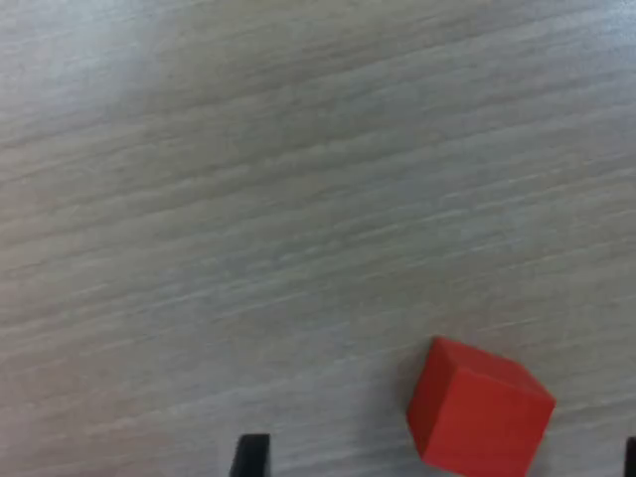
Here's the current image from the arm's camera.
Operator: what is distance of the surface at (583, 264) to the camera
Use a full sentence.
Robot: The distance between the lens and the surface at (583, 264) is 16.6 centimeters.
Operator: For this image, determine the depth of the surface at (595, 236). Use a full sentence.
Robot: In this image, the depth of the surface at (595, 236) is roughly 16.4 centimeters.
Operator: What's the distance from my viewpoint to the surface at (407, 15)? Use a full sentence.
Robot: Along the camera's viewing axis, the surface at (407, 15) is 15.5 centimeters out.
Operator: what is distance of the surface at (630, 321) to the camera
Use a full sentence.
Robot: The range from the camera to the surface at (630, 321) is 16.8 centimeters.
